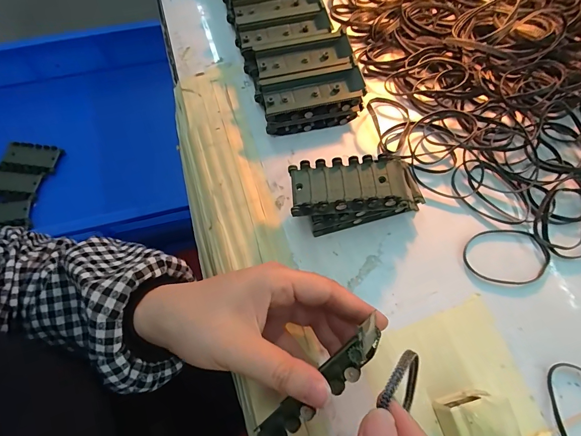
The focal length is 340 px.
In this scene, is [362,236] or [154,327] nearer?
[154,327]

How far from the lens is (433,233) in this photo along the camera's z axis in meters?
0.29

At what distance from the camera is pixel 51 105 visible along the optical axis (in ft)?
2.10

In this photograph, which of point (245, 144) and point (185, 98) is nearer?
point (245, 144)

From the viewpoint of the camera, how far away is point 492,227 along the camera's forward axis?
11.46 inches

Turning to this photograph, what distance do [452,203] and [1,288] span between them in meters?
0.38

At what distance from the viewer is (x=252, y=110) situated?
0.35 meters

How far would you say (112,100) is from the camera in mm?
662

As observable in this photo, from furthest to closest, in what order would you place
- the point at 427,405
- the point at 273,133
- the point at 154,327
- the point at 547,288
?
the point at 273,133 > the point at 547,288 > the point at 427,405 > the point at 154,327

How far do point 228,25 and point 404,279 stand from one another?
35.3cm

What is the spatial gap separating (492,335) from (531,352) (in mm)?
28

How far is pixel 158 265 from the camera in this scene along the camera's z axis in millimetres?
232

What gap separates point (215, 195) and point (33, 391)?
0.29 meters

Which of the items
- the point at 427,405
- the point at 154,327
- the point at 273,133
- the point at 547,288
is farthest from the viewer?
the point at 273,133

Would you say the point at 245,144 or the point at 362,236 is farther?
the point at 245,144

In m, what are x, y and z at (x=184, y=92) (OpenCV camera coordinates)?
(-0.117, -0.138, 0.370)

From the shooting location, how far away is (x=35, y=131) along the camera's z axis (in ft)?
2.19

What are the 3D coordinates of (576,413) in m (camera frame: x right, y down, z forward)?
(0.200, 0.136, 0.235)

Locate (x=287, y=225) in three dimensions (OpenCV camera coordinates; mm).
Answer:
(-3, 7, 303)

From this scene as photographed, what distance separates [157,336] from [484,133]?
0.33 meters

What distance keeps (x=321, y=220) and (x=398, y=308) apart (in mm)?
94

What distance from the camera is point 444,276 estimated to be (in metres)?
0.28

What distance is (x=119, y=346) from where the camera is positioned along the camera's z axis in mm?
208
